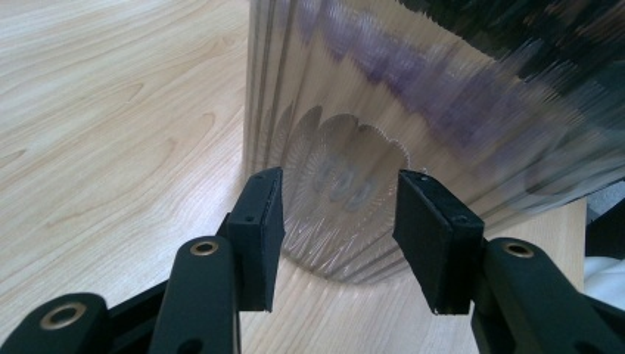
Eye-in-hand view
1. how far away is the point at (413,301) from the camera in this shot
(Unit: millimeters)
about 231 mm
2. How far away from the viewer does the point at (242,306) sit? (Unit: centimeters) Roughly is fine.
about 8 cm
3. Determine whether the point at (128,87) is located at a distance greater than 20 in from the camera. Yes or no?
no
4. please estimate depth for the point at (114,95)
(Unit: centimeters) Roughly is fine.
about 26 cm
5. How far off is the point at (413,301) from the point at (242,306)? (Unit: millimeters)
about 187 mm
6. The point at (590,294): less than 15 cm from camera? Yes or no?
no
